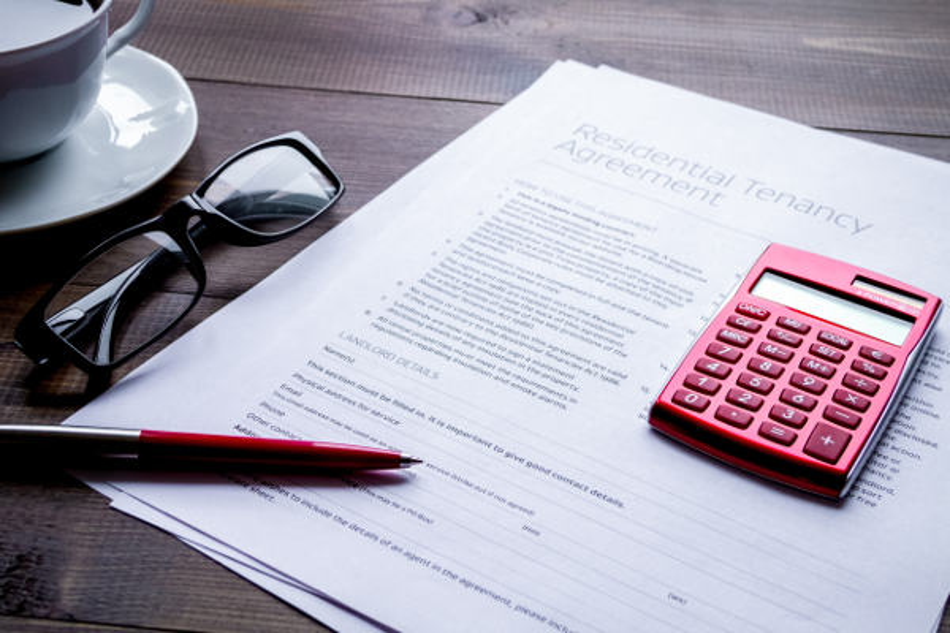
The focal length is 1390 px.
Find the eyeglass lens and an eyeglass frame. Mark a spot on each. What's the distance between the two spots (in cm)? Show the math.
Eyeglass lens: at (124, 298), depth ≈ 49.6 cm
Eyeglass frame: at (182, 236), depth ≈ 50.4 cm
Offset across the image ≈ 3.0 cm
Depth offset = 50.4 − 49.6 = 0.8 cm
Straight-line distance = √(offset across the image² + depth offset²) = √(3.0² + 0.8²) = 3.1 cm
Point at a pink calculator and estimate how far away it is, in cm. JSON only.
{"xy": [798, 371], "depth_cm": 46.1}
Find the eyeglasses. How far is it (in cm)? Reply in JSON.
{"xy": [170, 255], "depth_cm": 50.4}
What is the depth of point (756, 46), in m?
0.653
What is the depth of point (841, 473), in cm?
43.0
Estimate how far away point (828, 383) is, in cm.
45.6
